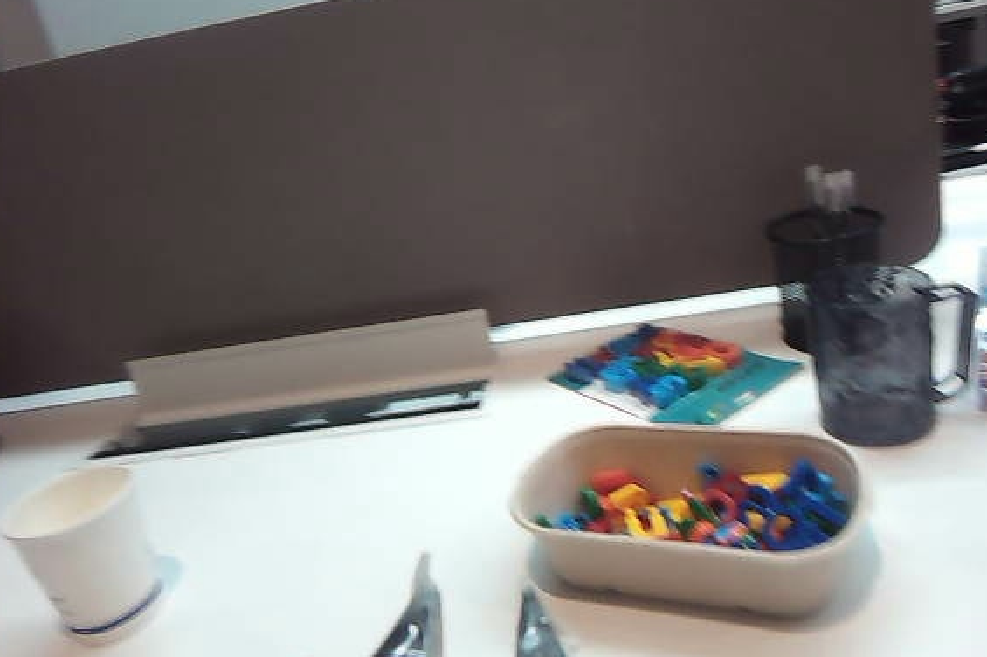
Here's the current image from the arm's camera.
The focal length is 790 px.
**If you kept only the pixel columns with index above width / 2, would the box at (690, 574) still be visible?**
yes

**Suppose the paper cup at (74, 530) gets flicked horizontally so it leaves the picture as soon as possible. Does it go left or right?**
left

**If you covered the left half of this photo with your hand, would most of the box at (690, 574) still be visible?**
yes

